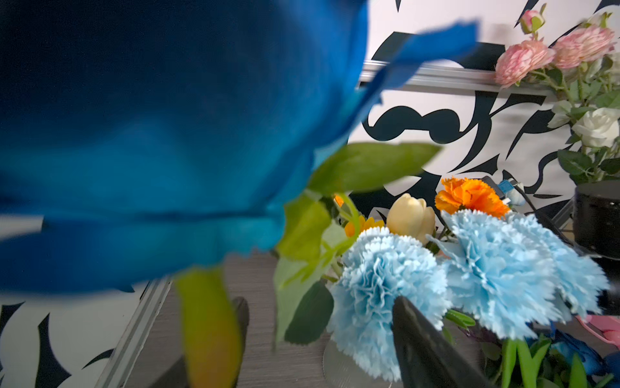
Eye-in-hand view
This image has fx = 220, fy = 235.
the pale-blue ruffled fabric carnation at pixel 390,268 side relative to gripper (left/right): right
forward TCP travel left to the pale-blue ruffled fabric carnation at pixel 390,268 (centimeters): 2.4
